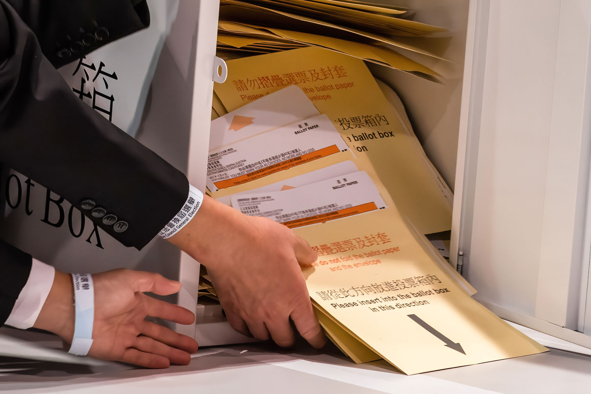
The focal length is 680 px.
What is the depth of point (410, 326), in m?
0.64
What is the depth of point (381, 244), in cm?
72.7
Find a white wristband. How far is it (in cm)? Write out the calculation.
Location: (83, 313)
Opposite edges: (81, 355), (84, 273)
Apparent span = sqrt((84 - 81)**2 + (355 - 273)**2) = 82 px
True span ~ 6.9 cm
Distance = focal length * true span / apparent span = 680 * 6.9 / 82 = 57.2 cm
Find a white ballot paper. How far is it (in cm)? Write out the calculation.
Location: (314, 201)
Opposite edges: (235, 208), (378, 194)
Apparent span = sqrt((378 - 235)**2 + (208 - 194)**2) = 144 px
True span ~ 15.9 cm
Distance = focal length * true span / apparent span = 680 * 15.9 / 144 = 75.1 cm
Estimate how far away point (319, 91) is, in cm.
84.4
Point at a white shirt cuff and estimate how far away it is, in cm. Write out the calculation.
Location: (32, 296)
Opposite edges: (17, 328), (46, 265)
Apparent span = sqrt((46 - 17)**2 + (328 - 265)**2) = 69 px
True span ~ 5.8 cm
Distance = focal length * true span / apparent span = 680 * 5.8 / 69 = 57.2 cm
